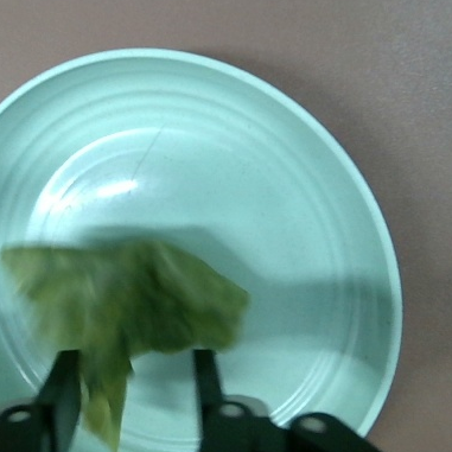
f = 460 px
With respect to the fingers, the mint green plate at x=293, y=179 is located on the right.
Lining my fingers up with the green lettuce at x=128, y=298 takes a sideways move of 0.4 cm to the left.
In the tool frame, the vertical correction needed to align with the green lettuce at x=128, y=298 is 2.1 cm up.
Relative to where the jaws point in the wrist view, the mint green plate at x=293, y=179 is 6.8 cm up.
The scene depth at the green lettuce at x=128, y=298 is 18.0 cm.
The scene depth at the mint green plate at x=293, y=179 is 17.2 cm.
